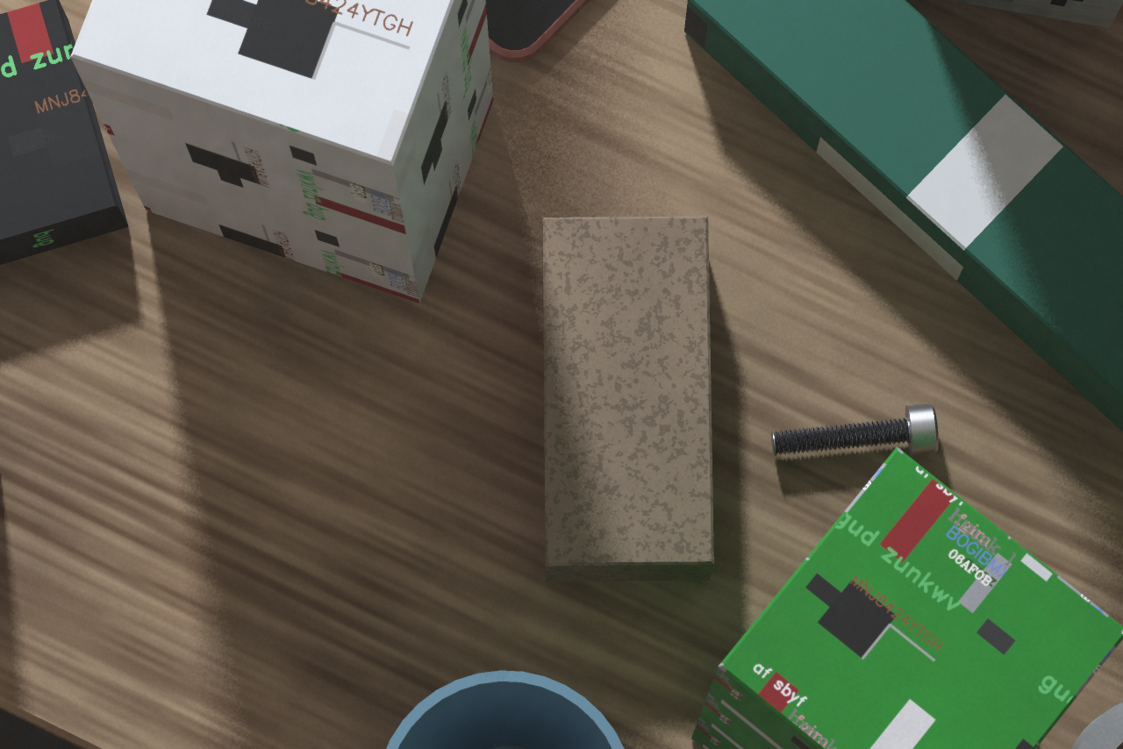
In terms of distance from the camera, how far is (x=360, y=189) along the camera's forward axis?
955 millimetres

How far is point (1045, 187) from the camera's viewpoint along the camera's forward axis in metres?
1.050

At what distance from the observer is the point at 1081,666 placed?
86.3 centimetres

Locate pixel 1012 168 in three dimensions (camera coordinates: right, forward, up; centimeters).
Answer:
(13.4, 105.1, 6.1)

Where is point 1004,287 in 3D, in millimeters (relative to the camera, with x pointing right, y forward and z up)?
(131, 1044, 26)

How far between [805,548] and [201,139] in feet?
0.760

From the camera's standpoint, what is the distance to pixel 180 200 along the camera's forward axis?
1.052m

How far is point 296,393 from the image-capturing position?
107.4 centimetres

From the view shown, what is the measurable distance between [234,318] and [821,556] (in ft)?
0.898

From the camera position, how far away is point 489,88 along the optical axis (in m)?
1.071

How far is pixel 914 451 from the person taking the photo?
106.0 centimetres

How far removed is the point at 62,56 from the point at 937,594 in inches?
13.76

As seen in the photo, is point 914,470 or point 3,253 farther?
point 3,253

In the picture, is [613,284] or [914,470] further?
[613,284]

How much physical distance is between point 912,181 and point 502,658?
18.8 centimetres

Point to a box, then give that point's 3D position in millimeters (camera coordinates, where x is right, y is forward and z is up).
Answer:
(627, 399), at (19, 1038, -7)

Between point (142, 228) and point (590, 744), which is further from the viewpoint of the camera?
point (142, 228)

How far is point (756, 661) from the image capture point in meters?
0.863
